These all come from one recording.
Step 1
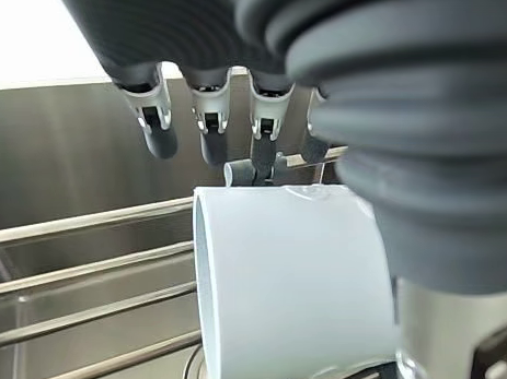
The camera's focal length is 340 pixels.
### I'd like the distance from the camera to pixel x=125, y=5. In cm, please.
about 7.2cm

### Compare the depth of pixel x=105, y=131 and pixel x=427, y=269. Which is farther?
pixel x=105, y=131

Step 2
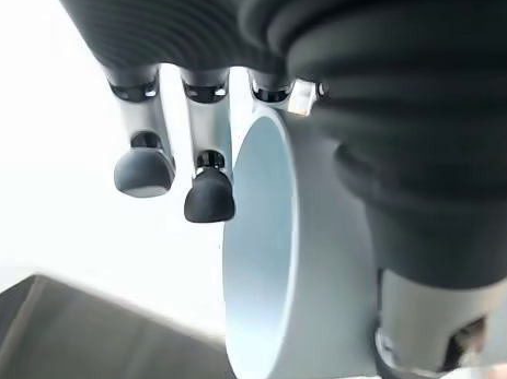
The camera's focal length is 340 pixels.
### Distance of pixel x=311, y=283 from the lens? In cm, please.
about 8.7cm

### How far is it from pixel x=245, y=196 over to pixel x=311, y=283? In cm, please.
about 8.6cm

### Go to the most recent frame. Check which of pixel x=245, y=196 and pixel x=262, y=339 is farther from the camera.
pixel x=245, y=196

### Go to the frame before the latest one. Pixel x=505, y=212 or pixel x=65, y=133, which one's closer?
pixel x=505, y=212

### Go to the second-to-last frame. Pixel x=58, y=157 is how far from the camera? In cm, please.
about 29.2cm

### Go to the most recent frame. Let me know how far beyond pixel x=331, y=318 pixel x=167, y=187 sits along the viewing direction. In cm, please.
about 4.3cm

